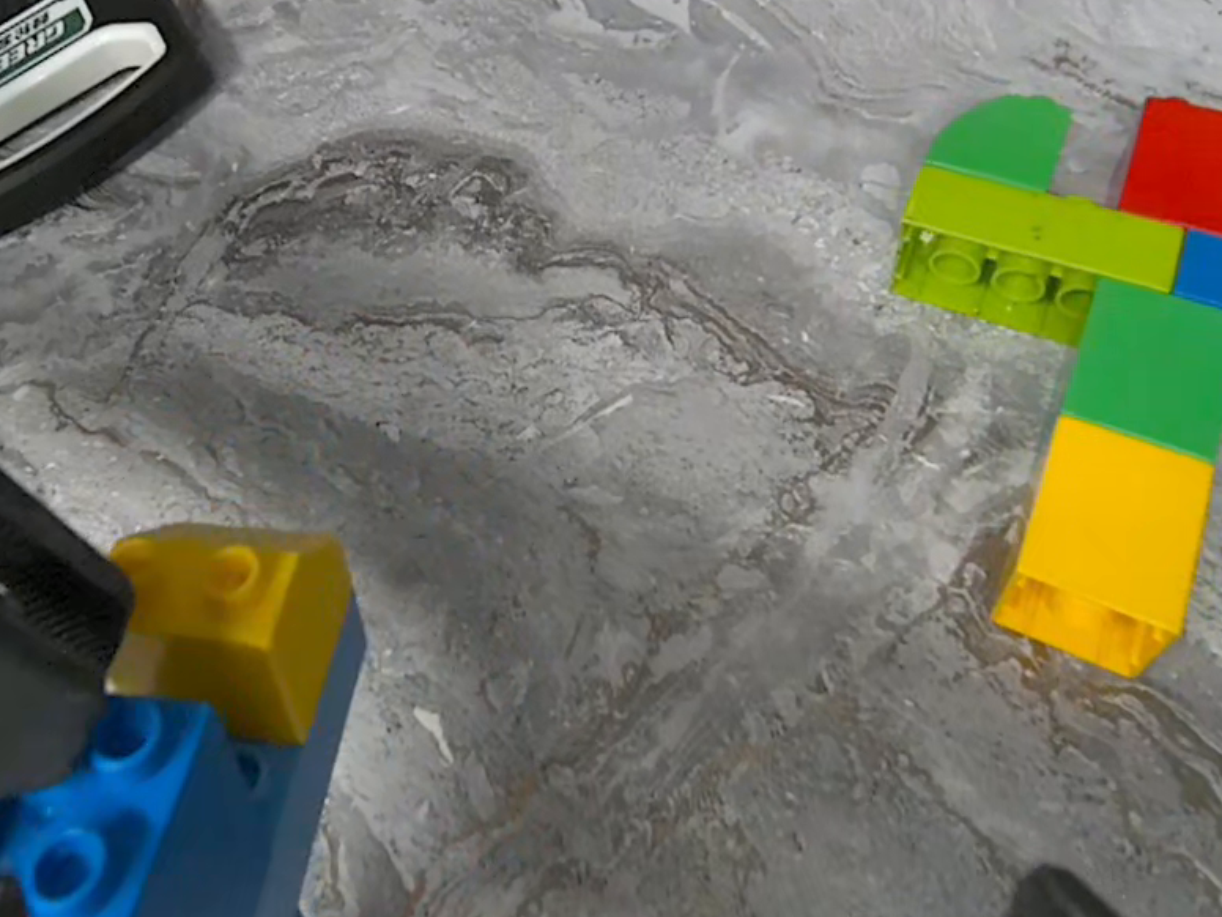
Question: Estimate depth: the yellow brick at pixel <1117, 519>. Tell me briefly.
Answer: That's 22.8 centimetres.

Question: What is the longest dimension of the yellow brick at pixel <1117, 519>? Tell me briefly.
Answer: I'd say 4.8 centimetres.

